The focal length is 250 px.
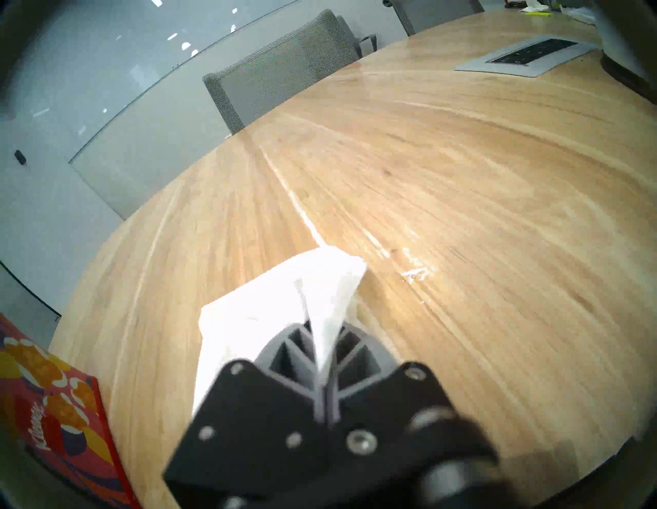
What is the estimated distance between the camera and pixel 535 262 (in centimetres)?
9.5

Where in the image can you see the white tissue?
(270,305)

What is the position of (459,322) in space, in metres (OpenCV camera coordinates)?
(0.052, 0.028, 0.095)

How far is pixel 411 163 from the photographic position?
0.183 m

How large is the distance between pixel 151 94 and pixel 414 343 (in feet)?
8.406

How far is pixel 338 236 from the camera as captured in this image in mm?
162

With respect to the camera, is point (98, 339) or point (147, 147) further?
point (147, 147)

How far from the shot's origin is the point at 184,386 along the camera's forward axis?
0.133 m

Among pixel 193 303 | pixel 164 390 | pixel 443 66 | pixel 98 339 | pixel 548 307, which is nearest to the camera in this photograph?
pixel 548 307

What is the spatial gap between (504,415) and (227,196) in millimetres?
333

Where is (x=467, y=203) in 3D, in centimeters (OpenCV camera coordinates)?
(7.8, -2.7, 13.3)

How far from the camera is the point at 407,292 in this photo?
0.114m

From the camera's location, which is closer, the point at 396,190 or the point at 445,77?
the point at 396,190

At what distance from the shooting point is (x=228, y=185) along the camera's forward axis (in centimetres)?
34.6

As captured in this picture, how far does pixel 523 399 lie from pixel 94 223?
2.515 metres

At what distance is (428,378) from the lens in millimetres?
64

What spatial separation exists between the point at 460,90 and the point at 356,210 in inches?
7.70

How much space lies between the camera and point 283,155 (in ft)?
1.065

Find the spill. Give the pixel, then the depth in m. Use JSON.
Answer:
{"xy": [414, 272], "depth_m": 0.119}
